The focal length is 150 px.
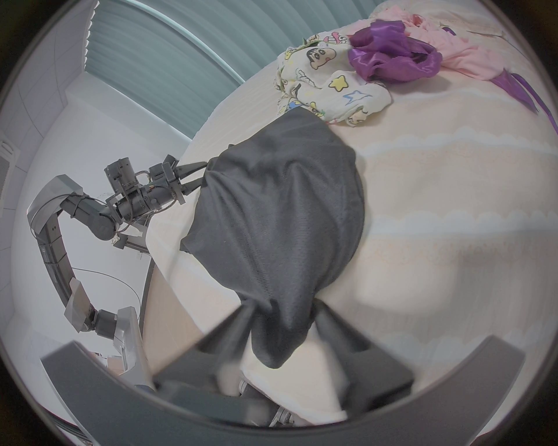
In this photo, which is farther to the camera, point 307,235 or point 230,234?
point 230,234

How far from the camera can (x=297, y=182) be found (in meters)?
0.137

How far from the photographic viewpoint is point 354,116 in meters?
0.119

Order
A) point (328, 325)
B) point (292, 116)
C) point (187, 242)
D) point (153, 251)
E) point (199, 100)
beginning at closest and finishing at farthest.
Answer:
point (328, 325) < point (292, 116) < point (187, 242) < point (153, 251) < point (199, 100)

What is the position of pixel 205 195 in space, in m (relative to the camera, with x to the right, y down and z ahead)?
(-0.130, -0.050, 0.251)

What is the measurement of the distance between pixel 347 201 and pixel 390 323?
9.2 cm

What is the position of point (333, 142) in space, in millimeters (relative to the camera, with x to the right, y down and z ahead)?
(56, -83, 138)

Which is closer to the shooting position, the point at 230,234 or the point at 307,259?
the point at 307,259

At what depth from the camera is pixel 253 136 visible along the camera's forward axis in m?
0.237

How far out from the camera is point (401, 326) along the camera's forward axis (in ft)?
0.204

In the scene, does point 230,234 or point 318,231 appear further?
point 230,234

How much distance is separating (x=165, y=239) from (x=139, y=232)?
82.46 inches

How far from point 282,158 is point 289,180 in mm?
35

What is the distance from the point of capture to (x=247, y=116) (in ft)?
1.258

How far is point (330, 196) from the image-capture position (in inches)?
4.91

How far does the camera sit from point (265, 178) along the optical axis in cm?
18.0

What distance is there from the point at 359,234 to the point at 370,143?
0.091 metres

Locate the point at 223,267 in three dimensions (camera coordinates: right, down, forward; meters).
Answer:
(-0.069, 0.056, 0.178)

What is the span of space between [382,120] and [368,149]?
0.146 feet

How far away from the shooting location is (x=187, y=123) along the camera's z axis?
6.067 ft

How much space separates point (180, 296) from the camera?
9.11 inches

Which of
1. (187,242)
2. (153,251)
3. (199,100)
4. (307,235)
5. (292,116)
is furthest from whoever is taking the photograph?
(199,100)

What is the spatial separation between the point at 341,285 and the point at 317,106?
0.183 m
